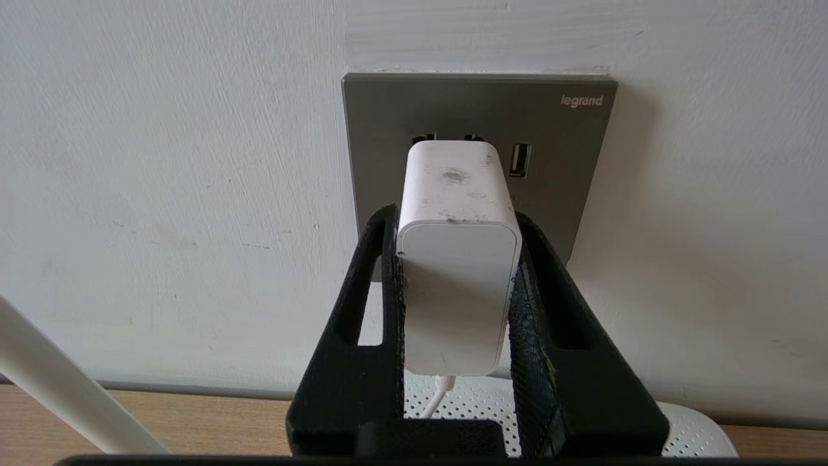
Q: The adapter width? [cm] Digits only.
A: 2.9
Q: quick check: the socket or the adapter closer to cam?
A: adapter
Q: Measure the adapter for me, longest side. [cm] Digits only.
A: 7.2
